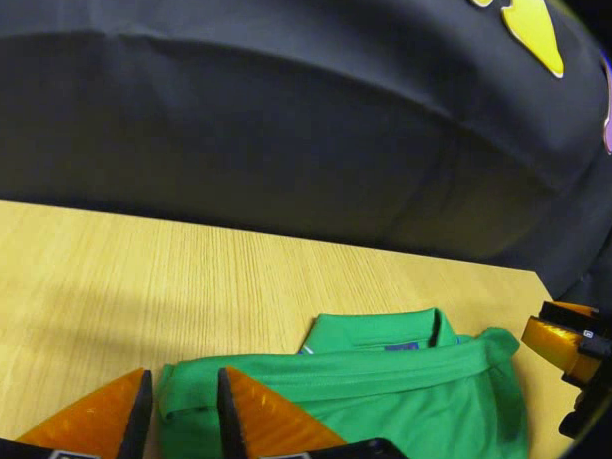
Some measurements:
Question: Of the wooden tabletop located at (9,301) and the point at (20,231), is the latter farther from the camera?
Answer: yes

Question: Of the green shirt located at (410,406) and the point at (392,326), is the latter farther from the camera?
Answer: yes

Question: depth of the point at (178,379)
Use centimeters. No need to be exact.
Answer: ~14 cm

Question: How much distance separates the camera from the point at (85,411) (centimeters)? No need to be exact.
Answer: ~8 cm

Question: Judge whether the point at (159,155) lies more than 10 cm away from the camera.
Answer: yes

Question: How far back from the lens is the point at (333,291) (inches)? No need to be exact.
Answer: ~11 in

